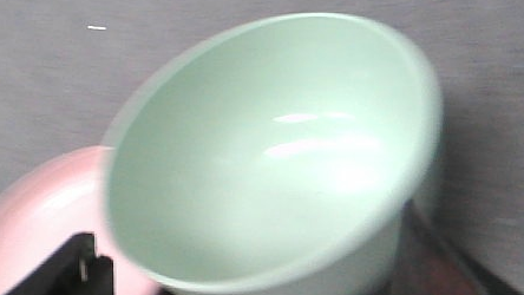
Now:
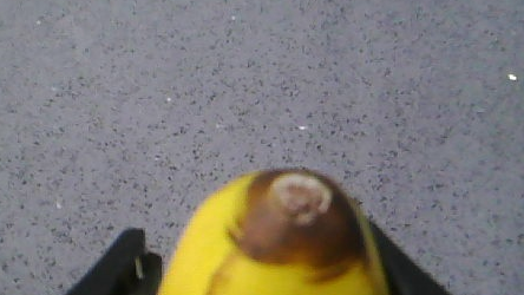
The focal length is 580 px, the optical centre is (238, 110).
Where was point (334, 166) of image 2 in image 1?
hidden
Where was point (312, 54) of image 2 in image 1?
out of view
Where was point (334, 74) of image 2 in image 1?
out of view
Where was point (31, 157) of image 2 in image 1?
[109, 91]
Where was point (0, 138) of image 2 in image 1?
[88, 89]
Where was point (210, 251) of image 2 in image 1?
moved
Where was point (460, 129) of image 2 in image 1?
out of view
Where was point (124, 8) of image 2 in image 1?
[144, 3]
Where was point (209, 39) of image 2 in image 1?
[201, 1]
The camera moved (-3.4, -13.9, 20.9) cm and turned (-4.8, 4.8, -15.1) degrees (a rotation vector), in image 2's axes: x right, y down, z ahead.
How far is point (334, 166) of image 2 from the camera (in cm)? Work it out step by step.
Match in image 1: hidden, so can't triangulate
Estimated depth: about 32.9 cm
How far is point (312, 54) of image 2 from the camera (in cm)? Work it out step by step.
Match in image 1: out of view, so can't triangulate
Estimated depth: about 40.3 cm
